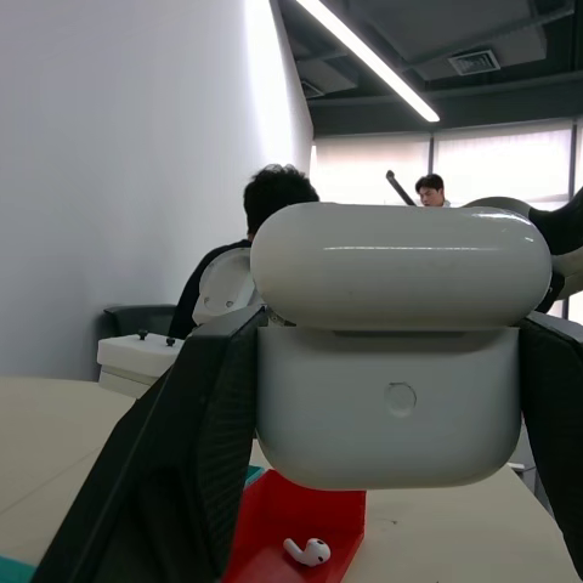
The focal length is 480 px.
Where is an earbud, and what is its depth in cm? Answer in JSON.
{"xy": [315, 553], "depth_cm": 32.4}
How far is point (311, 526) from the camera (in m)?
0.35
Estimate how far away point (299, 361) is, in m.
0.09
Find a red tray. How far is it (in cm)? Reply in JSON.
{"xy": [339, 527], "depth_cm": 34.6}
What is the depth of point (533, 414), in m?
0.09
